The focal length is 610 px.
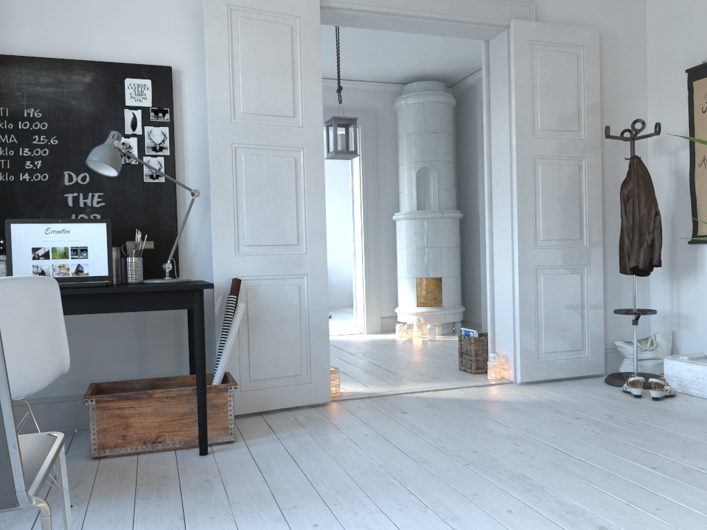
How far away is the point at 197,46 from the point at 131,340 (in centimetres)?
165

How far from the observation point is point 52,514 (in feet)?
6.90

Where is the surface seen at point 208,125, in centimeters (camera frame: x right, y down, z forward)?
(-76, -80, 322)

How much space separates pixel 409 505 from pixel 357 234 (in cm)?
507

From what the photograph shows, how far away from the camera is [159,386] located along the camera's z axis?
9.99ft

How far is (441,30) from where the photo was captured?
3970 millimetres

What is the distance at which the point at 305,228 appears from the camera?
3.48 m

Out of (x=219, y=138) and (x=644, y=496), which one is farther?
(x=219, y=138)

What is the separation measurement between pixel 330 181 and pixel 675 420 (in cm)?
845

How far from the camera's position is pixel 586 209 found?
13.5 ft

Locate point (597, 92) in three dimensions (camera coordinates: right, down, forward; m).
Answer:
(1.64, -1.23, 4.11)

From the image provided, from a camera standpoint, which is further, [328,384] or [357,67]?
[357,67]

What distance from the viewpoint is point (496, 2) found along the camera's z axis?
3.91 meters

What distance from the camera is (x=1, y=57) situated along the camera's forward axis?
302 centimetres

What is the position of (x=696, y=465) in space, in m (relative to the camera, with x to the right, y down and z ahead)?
(1.34, 0.74, 2.40)

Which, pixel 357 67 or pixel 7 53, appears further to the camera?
pixel 357 67

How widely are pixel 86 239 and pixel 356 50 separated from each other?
3733 mm

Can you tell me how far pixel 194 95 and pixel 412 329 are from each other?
11.8ft

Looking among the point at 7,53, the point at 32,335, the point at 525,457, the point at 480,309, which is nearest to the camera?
the point at 32,335

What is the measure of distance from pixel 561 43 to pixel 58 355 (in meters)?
3.53

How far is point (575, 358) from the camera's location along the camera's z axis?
13.4 feet

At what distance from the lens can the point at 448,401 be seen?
3.58m

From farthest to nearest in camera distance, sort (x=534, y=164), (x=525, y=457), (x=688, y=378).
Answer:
(x=534, y=164)
(x=688, y=378)
(x=525, y=457)
